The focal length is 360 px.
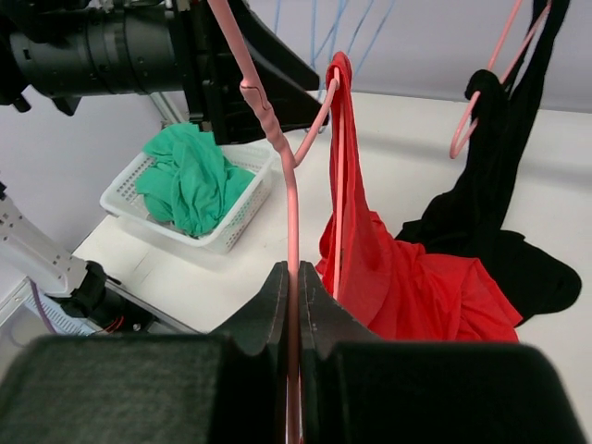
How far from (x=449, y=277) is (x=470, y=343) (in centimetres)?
53.3

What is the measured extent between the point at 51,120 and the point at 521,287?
3.200 ft

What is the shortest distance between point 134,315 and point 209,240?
8.79 inches

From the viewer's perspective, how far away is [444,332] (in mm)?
503

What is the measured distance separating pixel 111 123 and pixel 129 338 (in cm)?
102.5

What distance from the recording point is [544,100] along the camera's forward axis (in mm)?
765

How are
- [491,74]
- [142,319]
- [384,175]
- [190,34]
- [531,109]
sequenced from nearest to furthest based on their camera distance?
[190,34], [491,74], [531,109], [142,319], [384,175]

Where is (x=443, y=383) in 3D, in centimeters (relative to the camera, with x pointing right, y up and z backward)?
(1.3, -1.4, -3.1)

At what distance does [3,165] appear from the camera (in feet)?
2.441

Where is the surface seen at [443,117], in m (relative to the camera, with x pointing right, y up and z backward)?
(0.331, 0.248, -0.812)

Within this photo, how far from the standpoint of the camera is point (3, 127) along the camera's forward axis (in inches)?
28.56

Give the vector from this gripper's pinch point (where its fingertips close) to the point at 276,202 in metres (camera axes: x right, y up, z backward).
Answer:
(-0.044, 0.071, -0.639)

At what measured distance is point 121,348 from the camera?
34mm

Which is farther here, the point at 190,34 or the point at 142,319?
the point at 142,319

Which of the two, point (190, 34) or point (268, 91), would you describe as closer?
point (190, 34)

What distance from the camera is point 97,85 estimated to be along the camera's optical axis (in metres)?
0.249

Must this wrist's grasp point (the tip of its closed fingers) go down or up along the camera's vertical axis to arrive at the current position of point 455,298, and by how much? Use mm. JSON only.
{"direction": "down", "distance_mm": 84}

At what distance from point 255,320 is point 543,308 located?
0.573m

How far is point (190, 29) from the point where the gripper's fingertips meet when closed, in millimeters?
170

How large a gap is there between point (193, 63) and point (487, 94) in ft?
0.871

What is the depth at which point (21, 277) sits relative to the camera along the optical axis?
2.753 ft

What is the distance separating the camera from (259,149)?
2.481ft

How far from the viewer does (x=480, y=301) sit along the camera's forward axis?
0.521m

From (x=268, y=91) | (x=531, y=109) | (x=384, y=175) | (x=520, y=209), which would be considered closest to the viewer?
(x=268, y=91)

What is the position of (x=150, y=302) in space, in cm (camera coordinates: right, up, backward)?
(-29.3, -15.0, -71.8)

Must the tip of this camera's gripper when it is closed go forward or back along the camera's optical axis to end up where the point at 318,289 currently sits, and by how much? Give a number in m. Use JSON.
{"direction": "back", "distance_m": 0.041}
